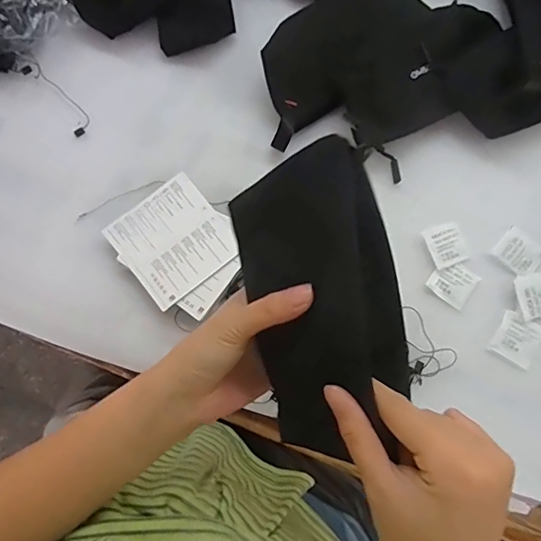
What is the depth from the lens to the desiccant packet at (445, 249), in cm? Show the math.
Edges: (438, 225), (455, 264)
Real size parallel to the image plane: about 4.1 cm
Apparent size = sqrt((455 - 438)^2 + (264 - 225)^2) = 43 px
Focal length: about 490 px
Depth = focal length * real size / apparent size = 490 * 4.1 / 43 = 46.7 cm
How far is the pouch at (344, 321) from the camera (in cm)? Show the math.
Edges: (327, 135), (396, 462)
Real size parallel to the image plane: about 19.7 cm
Apparent size = sqrt((396 - 327)^2 + (462 - 135)^2) = 334 px
Depth = focal length * real size / apparent size = 490 * 19.7 / 334 = 28.9 cm
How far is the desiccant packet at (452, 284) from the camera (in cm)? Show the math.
Edges: (432, 271), (470, 296)
Real size parallel to the image plane: about 4.2 cm
Apparent size = sqrt((470 - 432)^2 + (296 - 271)^2) = 45 px
Depth = focal length * real size / apparent size = 490 * 4.2 / 45 = 45.7 cm
